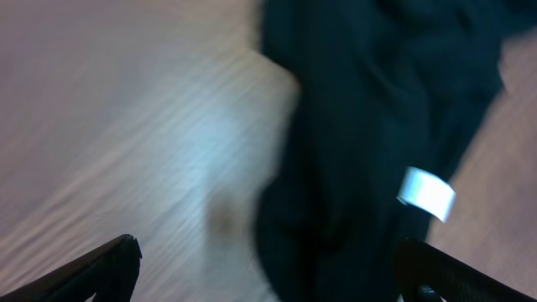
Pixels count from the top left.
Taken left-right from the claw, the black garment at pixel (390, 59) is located 10 centimetres to the right.
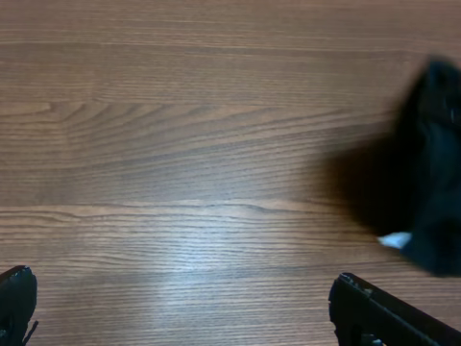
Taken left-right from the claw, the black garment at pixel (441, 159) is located 20 centimetres to the right.
